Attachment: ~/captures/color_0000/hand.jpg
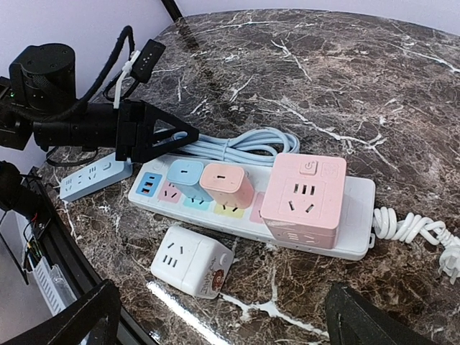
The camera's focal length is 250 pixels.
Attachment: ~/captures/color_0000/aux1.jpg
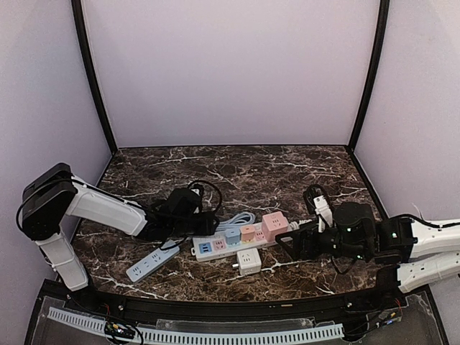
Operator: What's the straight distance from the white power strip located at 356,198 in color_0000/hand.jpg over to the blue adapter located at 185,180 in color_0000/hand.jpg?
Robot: That's roughly 6.5 inches.
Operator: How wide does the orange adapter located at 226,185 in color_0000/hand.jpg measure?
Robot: Maybe 2.1 inches.
